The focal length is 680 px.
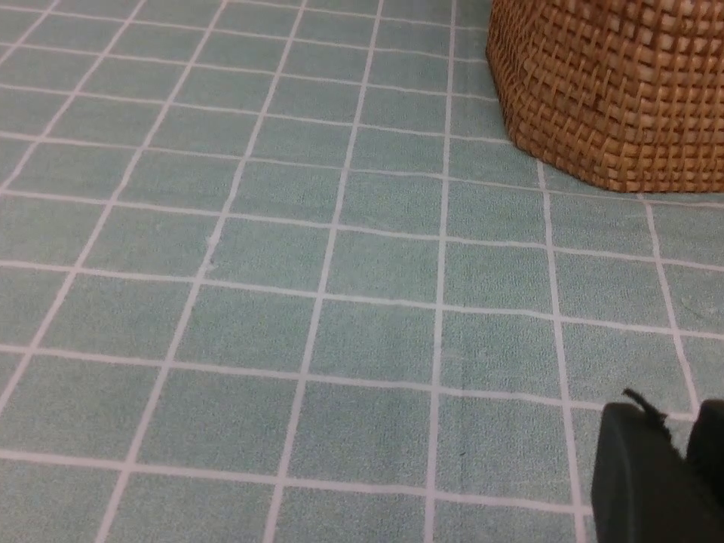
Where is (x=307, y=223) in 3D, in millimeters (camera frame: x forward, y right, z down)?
(306, -24, -21)

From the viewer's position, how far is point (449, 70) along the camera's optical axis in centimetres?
40.8

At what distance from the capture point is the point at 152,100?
368 mm

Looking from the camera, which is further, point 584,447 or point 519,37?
point 519,37

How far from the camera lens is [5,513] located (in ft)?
0.687

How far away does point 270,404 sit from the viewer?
239 mm

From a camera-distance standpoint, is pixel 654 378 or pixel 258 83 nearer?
pixel 654 378

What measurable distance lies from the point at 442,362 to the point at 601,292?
0.081 m

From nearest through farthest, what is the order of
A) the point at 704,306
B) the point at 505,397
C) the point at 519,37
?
the point at 505,397, the point at 704,306, the point at 519,37

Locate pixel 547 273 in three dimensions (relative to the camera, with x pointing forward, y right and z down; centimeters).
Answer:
(29.0, 8.0, 0.1)

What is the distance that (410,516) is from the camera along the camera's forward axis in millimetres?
212

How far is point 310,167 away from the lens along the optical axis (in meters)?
0.335

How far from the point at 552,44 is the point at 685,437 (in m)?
0.181

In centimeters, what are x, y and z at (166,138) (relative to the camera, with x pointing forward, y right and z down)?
(34.5, -9.6, -6.6)

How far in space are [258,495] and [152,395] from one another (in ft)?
0.177

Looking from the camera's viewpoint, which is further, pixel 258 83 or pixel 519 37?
pixel 258 83

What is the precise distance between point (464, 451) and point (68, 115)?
0.857 ft

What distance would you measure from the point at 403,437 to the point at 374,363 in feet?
0.107

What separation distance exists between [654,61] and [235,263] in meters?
0.195

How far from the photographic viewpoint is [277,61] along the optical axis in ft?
1.326

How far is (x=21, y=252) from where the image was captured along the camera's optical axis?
0.286 meters

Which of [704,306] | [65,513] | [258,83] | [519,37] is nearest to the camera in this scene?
[65,513]

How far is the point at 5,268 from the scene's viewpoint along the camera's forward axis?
0.916 ft
